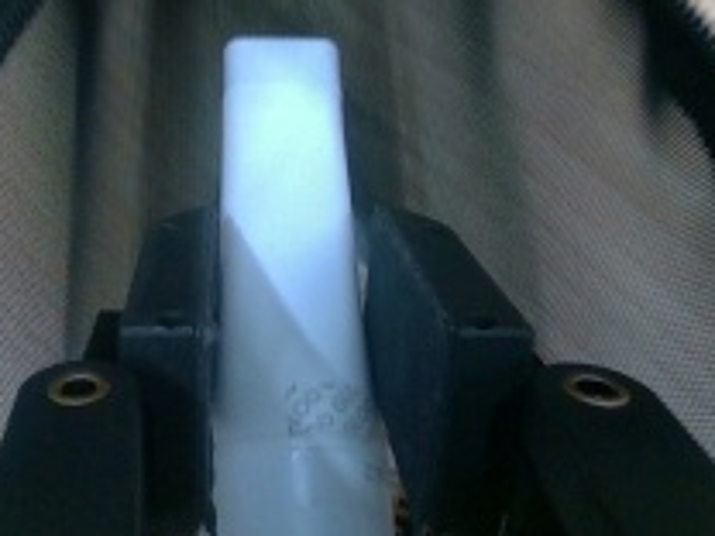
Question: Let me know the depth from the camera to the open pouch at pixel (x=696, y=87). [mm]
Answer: 171 mm

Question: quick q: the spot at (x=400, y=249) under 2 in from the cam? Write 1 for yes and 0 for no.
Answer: 0

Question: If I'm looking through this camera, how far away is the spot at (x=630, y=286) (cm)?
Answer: 16 cm

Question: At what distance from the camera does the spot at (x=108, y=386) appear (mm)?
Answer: 70 mm

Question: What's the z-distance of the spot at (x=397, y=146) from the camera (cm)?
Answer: 16 cm

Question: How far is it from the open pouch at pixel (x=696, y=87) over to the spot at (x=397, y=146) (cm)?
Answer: 6 cm

